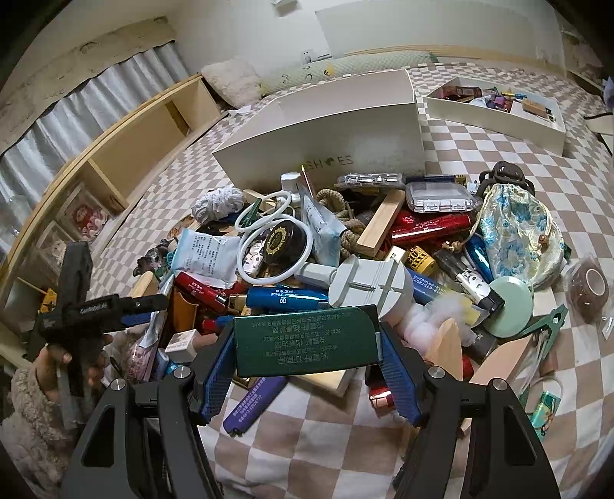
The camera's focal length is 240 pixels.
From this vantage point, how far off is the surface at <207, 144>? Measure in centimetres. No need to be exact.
Approximately 77 centimetres
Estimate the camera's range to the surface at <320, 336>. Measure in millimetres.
Approximately 100 millimetres
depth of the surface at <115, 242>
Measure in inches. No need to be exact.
Approximately 21 inches
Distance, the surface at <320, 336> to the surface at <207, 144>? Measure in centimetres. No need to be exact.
Approximately 92 centimetres
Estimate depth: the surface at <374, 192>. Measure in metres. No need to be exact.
Approximately 0.24 metres
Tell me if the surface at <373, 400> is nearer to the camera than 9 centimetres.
No
